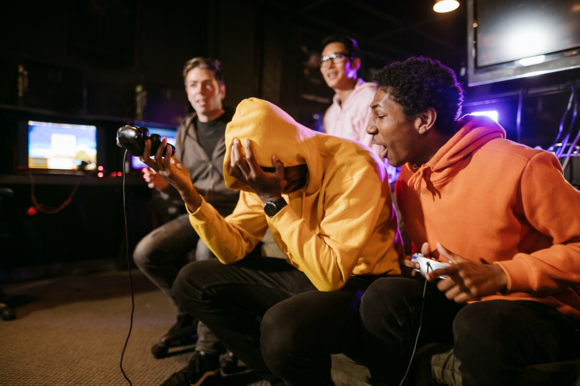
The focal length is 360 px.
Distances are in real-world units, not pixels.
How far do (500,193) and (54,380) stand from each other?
5.97 feet

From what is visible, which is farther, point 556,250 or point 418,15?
point 418,15

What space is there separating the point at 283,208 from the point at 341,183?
0.69ft

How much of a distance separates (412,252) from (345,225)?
1.77ft

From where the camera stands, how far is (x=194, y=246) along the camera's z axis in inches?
76.8

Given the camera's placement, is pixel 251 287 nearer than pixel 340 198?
No

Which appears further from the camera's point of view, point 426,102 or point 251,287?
point 251,287

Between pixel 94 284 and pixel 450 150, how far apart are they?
3.11m

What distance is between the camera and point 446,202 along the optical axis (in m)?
1.08

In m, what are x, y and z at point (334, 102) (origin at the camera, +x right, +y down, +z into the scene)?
(0.31, -0.64, 2.53)

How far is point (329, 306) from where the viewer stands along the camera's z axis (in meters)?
1.03

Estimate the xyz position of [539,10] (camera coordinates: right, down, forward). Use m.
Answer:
(1.40, -1.03, 2.03)

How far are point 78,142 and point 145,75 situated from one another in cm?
112

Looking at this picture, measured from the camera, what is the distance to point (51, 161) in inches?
122

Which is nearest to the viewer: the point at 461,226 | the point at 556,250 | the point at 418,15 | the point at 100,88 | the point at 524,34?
the point at 556,250

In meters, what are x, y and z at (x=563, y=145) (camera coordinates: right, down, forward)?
(1.25, -0.22, 1.66)

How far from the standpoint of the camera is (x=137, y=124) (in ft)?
11.9

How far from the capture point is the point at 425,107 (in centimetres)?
113

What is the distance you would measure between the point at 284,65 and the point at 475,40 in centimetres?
307

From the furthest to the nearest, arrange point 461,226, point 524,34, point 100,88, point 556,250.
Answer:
point 100,88, point 524,34, point 461,226, point 556,250

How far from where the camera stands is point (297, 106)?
521 cm

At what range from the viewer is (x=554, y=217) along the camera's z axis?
2.93 ft

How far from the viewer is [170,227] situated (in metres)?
1.89
